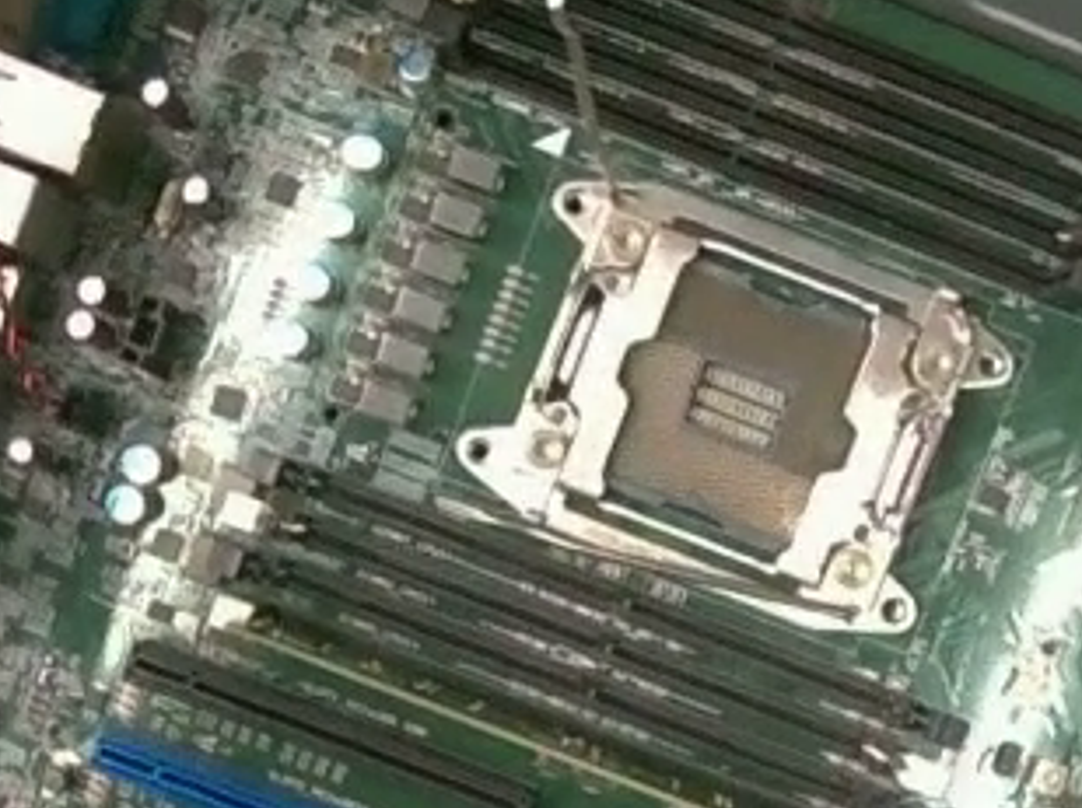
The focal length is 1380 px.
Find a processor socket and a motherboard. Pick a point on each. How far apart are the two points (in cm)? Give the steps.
Processor socket: at (740, 397), depth ≈ 29.3 cm
Motherboard: at (607, 470), depth ≈ 29.3 cm
Difference in the image plane ≈ 3.2 cm
Depth difference = 29.3 − 29.3 = 0.0 cm
Straight-line distance = √(difference in the image plane² + depth difference²) = √(3.2² + 0.0²) = 3.2 cm
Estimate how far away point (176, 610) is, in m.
0.298
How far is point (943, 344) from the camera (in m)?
0.290
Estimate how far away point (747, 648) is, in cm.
29.2
